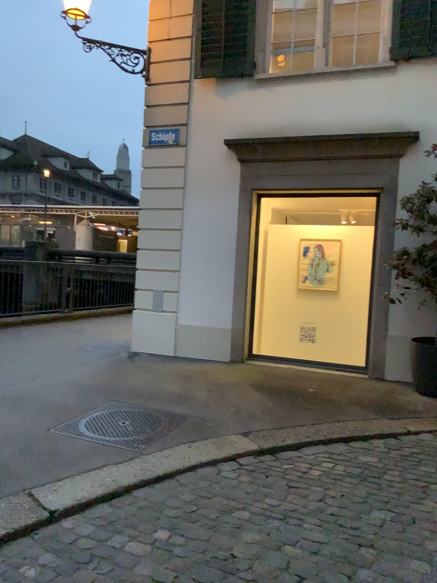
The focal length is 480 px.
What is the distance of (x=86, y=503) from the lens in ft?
8.66

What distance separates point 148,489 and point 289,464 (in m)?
0.97

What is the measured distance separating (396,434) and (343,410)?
22.8 inches

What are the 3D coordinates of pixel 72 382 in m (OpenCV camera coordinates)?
(-1.42, 0.95, 4.72)

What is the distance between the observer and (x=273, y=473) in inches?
121

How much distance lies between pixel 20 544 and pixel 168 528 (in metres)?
0.71

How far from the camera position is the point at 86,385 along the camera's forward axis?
4.68 meters

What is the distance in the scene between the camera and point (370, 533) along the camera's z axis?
2.41 metres

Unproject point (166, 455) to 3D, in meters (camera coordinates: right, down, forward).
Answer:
(-0.35, 1.15, 3.25)

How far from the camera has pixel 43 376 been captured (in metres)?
4.86

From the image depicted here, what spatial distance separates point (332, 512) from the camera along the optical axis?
2.61 metres

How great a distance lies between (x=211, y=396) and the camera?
459cm

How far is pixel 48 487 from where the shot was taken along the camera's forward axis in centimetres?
276

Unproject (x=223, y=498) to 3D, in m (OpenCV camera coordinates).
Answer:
(0.03, 1.21, 2.73)

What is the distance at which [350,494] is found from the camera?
9.26 feet
